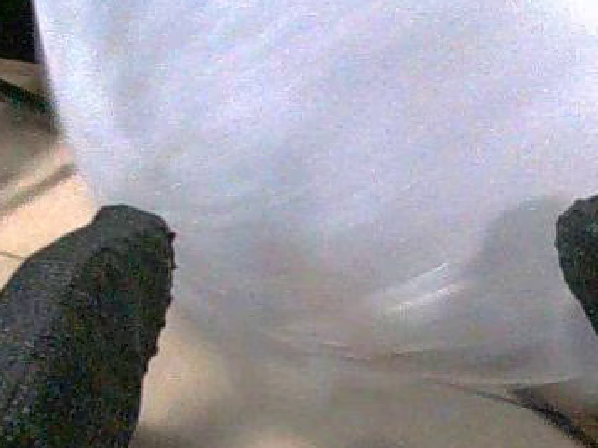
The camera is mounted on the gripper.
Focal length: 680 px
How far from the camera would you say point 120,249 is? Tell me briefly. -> It's roughly 8.7 cm from the lens.
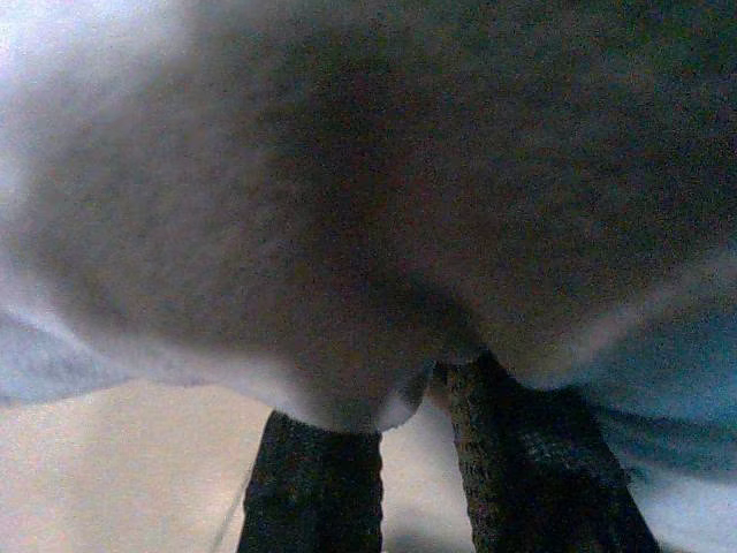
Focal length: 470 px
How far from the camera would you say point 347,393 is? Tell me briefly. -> It's roughly 6.0 cm from the lens.
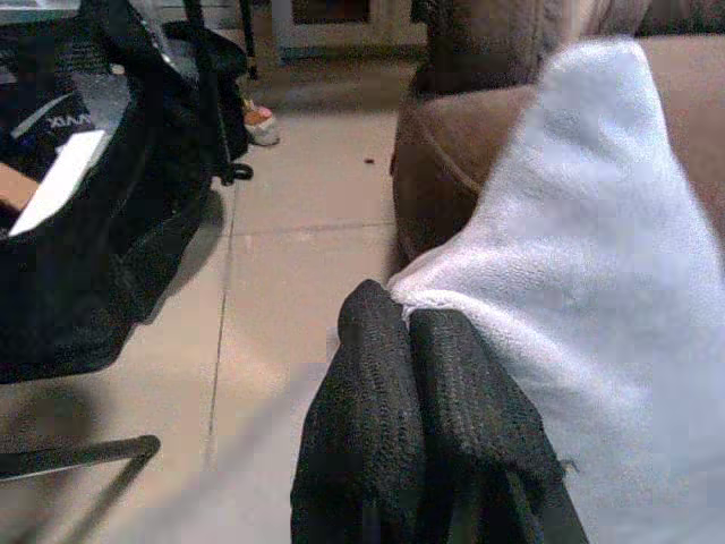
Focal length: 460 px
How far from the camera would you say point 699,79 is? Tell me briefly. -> It's roughly 37.7 cm from the lens.
